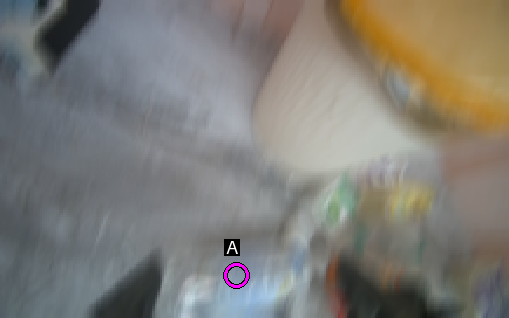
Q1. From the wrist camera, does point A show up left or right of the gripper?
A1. Left.

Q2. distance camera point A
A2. 185 mm.

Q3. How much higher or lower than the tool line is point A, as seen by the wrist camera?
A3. Down by 92 mm.

